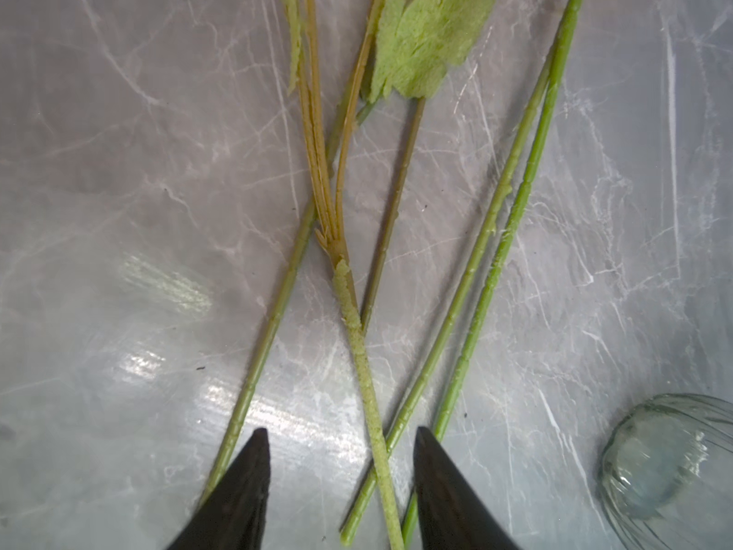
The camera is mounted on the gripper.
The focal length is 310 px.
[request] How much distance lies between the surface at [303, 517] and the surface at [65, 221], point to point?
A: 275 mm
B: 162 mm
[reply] B
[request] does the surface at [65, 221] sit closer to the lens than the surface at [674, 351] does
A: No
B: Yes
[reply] B
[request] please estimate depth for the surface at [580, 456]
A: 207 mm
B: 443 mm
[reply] A
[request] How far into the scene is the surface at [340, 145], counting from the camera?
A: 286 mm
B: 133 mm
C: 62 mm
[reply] B
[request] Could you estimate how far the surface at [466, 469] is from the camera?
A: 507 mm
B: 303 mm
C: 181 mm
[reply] C
